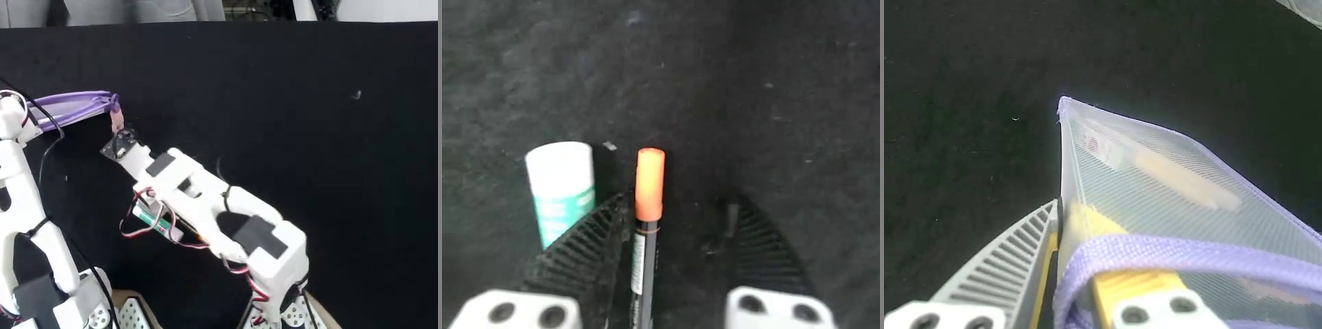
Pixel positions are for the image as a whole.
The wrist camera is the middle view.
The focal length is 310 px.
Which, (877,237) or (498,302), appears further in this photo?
(877,237)

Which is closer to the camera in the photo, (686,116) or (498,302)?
(498,302)

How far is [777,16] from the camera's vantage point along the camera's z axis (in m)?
0.10

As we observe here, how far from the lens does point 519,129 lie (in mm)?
114

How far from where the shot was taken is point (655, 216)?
0.373 feet

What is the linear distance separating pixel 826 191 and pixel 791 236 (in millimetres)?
23

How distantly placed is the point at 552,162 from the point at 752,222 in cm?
7.0

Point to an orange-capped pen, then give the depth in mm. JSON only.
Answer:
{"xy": [646, 184], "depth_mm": 111}

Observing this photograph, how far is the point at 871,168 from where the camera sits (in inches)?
4.53

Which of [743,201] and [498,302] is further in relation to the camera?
[743,201]

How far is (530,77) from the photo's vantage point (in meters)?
0.11

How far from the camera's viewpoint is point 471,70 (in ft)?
0.35

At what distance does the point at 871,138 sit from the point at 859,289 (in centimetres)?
7.0

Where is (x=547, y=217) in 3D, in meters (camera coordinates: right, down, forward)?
(-0.038, 0.019, 0.107)

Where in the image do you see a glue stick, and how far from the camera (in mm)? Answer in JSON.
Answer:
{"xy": [562, 182], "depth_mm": 102}

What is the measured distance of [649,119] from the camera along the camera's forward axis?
0.11 m

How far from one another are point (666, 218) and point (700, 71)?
0.191 feet

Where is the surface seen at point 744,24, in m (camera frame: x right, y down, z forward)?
(0.028, -0.044, 0.099)

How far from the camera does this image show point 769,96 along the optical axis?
10.7 cm
